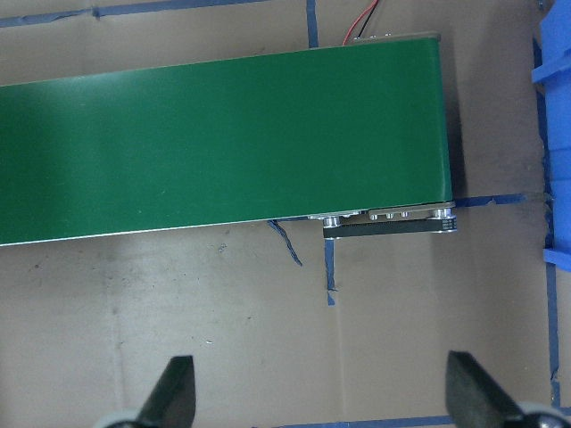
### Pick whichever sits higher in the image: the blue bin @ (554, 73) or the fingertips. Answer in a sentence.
The blue bin @ (554, 73) is higher in the image.

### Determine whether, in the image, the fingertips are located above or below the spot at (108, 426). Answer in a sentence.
The fingertips appear above the spot at (108, 426) in the image.

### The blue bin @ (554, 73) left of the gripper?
no

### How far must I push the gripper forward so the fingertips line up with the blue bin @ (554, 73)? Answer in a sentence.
In the gripper's forward direction, the gap from the tips to the blue bin @ (554, 73) measures 0.248 meters.

